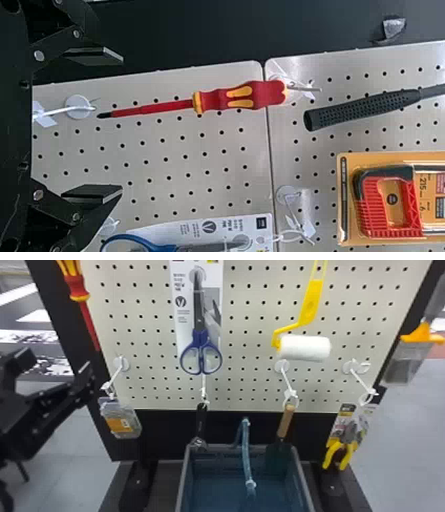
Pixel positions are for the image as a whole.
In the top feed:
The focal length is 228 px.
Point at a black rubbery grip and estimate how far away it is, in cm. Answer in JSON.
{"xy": [362, 107], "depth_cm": 26.1}
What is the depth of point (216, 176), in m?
0.35
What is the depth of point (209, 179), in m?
0.35
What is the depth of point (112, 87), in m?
0.32
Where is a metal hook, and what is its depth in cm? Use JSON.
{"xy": [315, 90], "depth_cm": 23.8}
